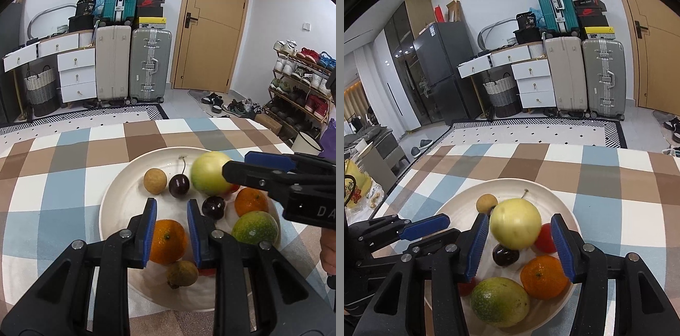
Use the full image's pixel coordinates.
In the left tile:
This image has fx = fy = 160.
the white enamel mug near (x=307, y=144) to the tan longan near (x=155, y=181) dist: 147.6 cm.
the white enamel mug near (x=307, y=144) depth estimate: 98.8 cm.
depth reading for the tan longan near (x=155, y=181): 21.2 cm.
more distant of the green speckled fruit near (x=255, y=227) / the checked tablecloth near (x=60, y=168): The checked tablecloth.
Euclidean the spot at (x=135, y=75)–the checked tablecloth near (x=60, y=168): 153.5 cm.
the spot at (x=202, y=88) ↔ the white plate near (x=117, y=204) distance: 262.6 cm.
